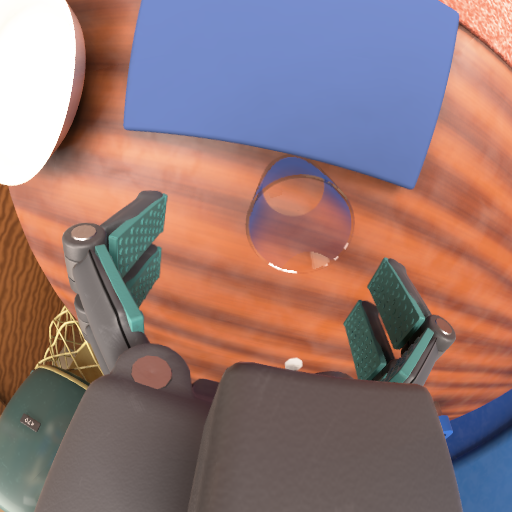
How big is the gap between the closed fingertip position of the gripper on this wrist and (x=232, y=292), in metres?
0.175

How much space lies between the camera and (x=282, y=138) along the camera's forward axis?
18.8 centimetres

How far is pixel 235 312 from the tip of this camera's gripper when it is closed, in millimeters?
198

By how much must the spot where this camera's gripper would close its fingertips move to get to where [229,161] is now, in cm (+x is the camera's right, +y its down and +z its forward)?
(-2.9, -9.0, 8.8)

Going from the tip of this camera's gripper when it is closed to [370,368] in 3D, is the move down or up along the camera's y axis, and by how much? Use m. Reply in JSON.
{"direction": "down", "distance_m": 0.047}

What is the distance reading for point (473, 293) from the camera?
0.922ft

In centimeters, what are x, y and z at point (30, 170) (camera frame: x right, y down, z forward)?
(-22.6, -8.6, 18.9)

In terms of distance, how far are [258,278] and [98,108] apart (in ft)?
0.809

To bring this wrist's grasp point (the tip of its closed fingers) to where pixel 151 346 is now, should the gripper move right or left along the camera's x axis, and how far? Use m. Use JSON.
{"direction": "left", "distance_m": 0.028}

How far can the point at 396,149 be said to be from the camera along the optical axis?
18.2 centimetres

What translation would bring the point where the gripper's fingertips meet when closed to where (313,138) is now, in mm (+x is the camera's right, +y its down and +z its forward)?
(38, -96, 50)

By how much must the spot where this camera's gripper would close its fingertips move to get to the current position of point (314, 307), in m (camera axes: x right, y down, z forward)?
(0.064, 0.055, 0.171)

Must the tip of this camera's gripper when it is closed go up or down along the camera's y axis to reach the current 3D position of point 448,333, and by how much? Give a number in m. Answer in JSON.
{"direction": "down", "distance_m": 0.024}

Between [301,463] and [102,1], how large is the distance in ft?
1.057

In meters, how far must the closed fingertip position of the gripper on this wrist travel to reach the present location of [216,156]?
0.134

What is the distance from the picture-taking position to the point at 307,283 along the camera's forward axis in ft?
0.947

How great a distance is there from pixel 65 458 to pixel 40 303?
47.87 inches

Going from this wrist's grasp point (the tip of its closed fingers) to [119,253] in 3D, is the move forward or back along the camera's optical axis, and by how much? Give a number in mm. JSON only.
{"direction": "back", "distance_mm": 51}

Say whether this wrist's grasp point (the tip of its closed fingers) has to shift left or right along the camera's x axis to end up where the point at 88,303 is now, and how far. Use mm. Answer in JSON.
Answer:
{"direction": "left", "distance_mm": 52}

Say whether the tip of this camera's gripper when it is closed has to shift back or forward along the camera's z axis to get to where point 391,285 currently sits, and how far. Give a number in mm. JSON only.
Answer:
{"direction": "back", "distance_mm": 22}
